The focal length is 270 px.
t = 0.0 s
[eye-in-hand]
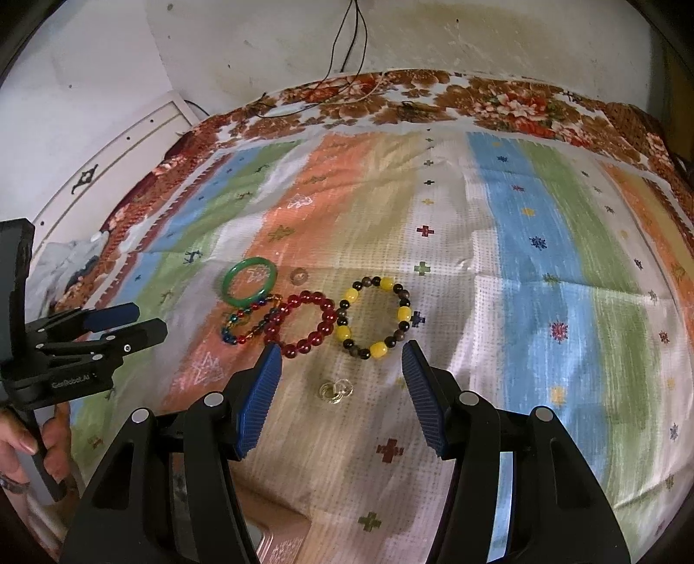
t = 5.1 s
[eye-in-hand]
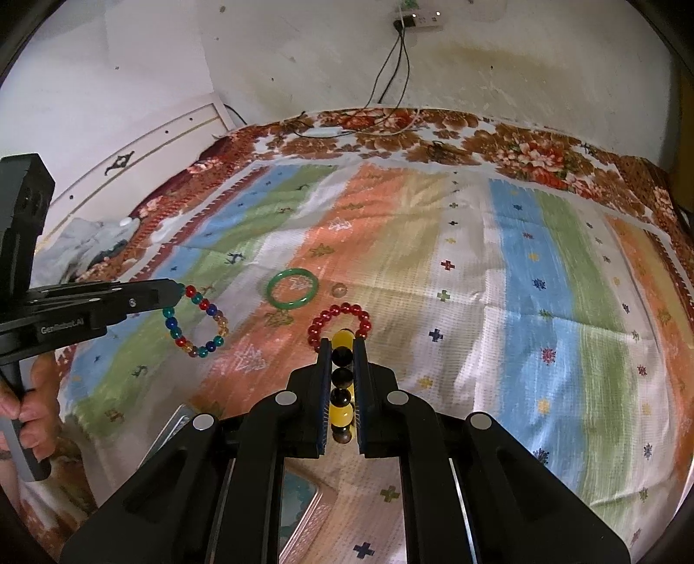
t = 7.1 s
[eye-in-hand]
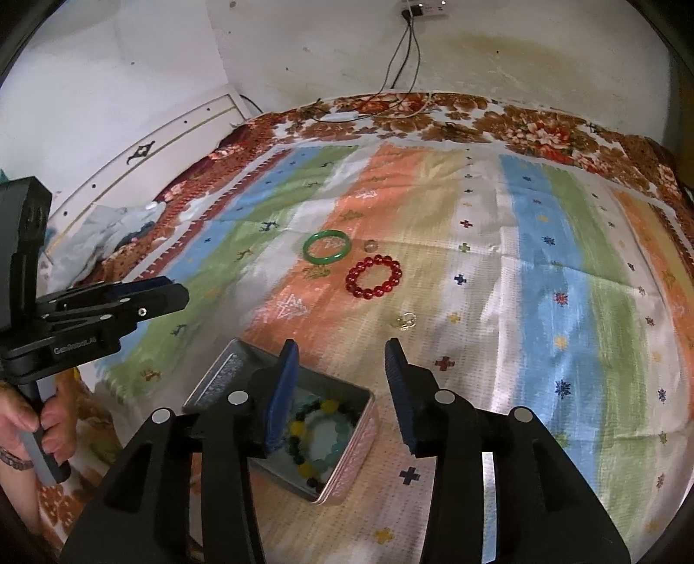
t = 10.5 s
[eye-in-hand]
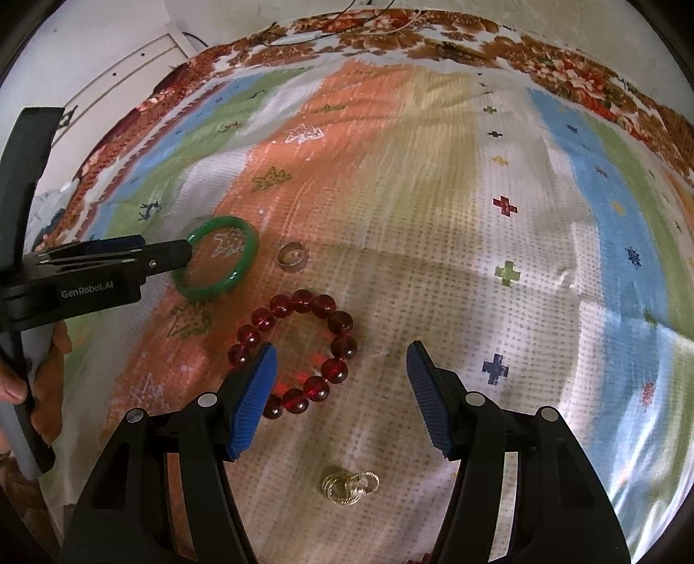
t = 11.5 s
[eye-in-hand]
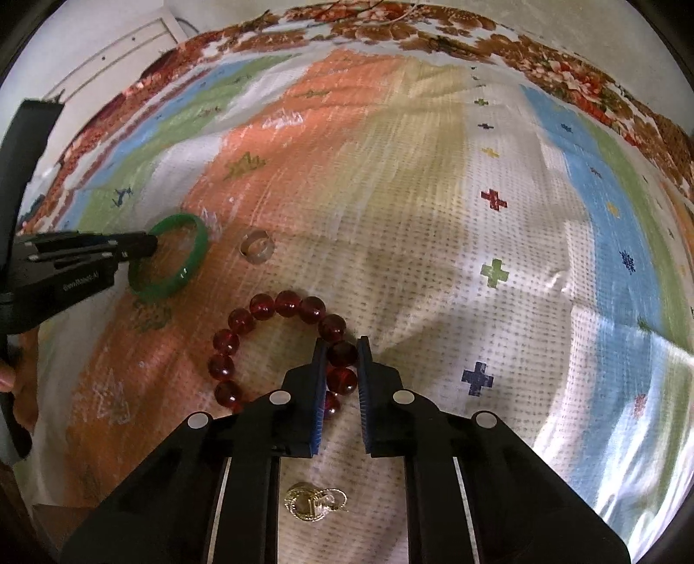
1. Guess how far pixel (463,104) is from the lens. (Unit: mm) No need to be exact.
219 millimeters
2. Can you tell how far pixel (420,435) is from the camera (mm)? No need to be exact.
61 millimeters
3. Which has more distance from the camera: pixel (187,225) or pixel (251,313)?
pixel (187,225)
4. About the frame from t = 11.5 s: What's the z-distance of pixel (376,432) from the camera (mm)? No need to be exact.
67 millimeters
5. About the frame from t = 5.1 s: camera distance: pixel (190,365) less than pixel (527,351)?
nope
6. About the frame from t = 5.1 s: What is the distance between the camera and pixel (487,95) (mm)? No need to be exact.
653 millimeters
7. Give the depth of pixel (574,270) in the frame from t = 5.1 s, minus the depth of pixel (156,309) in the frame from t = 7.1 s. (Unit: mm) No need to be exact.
173 millimeters
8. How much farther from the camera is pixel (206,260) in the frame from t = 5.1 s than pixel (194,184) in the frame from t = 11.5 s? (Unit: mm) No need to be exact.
247 millimeters
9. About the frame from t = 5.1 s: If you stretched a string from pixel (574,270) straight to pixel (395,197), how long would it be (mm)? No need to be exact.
361 millimeters
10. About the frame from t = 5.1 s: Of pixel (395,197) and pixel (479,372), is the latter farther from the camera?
nope
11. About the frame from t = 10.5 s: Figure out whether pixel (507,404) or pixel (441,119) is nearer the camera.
pixel (507,404)
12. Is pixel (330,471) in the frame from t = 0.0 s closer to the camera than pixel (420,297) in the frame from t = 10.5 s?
nope
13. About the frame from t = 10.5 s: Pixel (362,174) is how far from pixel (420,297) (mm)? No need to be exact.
111 millimeters
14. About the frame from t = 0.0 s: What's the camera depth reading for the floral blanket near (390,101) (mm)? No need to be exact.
610 millimeters
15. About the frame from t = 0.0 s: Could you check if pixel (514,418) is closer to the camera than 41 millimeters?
nope
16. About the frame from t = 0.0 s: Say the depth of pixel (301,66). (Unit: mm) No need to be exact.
722 millimeters
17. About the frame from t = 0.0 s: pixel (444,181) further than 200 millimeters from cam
yep
